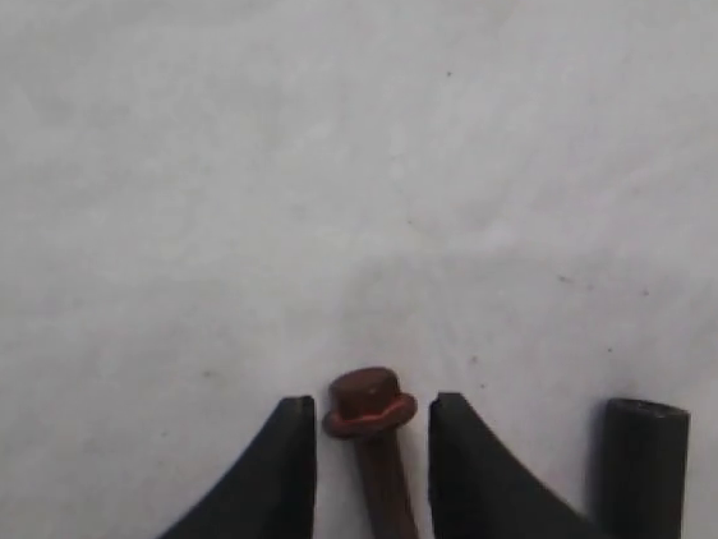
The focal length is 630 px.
Measured from the camera, the single loose bolt @ (389, 494) is 5.5 inches away.
The estimated depth of point (328, 161) from the camera is 5.6 inches.
From the viewpoint of this photo, point (481, 275) is 5.9 inches away.
The z-distance from the camera to point (77, 178) is 5.2 inches.
Along the camera's viewing axis, point (285, 3) is 5.5 inches out.
The z-distance from the camera to point (562, 38) is 6.0 inches.
Along the camera's viewing axis, point (661, 422) is 5.6 inches out.
Relative to the camera, point (70, 289) sits at a depth of 5.2 inches.
